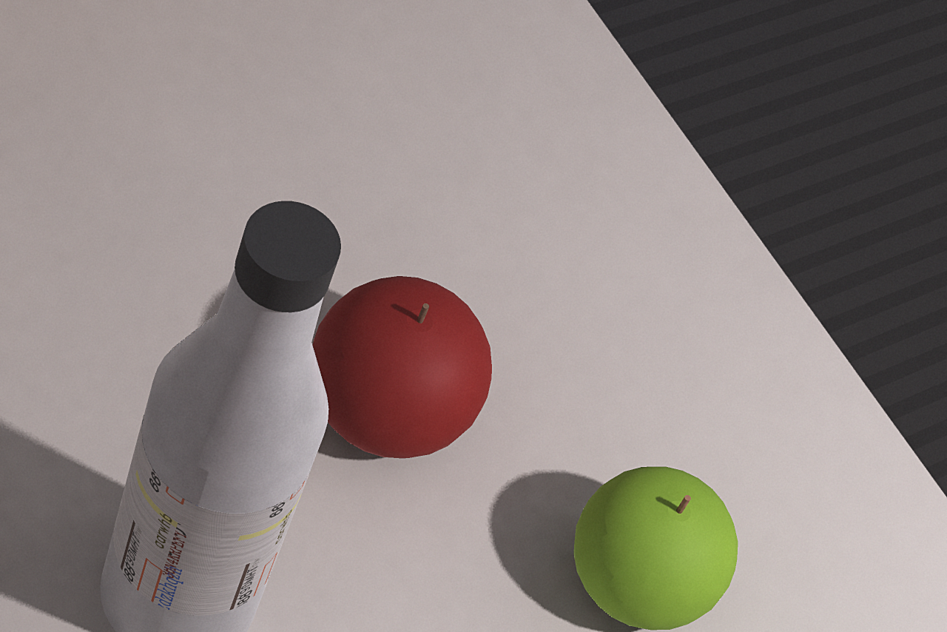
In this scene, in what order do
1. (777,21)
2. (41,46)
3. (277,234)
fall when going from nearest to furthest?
(277,234)
(41,46)
(777,21)

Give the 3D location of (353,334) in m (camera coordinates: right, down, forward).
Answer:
(-0.047, 0.007, 0.927)

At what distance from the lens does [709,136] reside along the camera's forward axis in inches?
87.41

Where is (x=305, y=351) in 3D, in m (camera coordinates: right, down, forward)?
(-0.053, 0.011, 0.765)

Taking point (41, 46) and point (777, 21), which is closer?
point (41, 46)

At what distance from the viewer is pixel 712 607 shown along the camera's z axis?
0.934 metres

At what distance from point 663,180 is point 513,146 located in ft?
0.232

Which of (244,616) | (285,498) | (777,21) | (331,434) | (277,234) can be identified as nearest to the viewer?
(277,234)

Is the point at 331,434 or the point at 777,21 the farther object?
the point at 777,21

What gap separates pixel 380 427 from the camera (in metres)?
0.928

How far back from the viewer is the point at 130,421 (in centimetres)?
95.0

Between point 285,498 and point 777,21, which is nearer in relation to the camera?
point 285,498

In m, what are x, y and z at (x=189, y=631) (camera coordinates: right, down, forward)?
(-0.104, 0.115, 0.875)

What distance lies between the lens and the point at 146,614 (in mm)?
872

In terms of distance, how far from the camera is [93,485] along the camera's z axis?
0.930m

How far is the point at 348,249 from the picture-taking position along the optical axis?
102.5cm

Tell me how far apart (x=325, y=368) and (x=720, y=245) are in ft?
0.749

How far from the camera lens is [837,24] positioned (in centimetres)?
234.6

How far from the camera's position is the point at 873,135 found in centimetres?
227.3

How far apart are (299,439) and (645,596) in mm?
189

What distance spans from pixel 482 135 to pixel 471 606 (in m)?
0.239

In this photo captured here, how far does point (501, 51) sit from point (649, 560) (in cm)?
29.9

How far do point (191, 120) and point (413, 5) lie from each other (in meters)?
0.133
